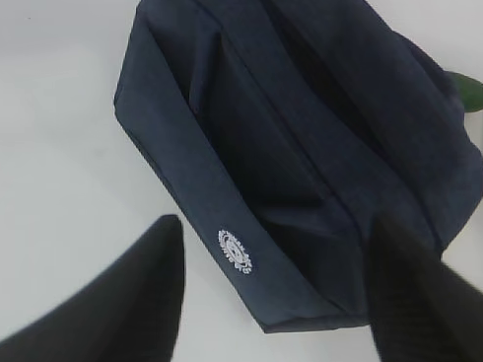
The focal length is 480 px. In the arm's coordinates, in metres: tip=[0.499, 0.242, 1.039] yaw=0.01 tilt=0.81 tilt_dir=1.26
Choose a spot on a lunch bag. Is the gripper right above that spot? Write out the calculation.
Lunch bag: at (292, 111)
Going straight down, the gripper lands at: (153, 294)
Error right in the image ~ 0.035 m
Error up in the image ~ 0.074 m
Image right, in the arm's axes = (cos(yaw), sin(yaw)) = (cos(0.01), sin(0.01)) = (1.000, 0.010)
Image up, in the arm's axes = (-sin(yaw), cos(yaw)) = (-0.010, 1.000)
Move = error right * image right + error up * image up = 0.035 * (1.000, 0.010) + 0.074 * (-0.010, 1.000) = (0.034, 0.074) m
Goal = tip + move = (0.499, 0.242) + (0.034, 0.074) = (0.533, 0.316) m
Distance to move = sqrt(0.034**2 + 0.074**2) = 0.081 m
Lined up (within 0.02 m)? 0.081 >= 0.02, so no
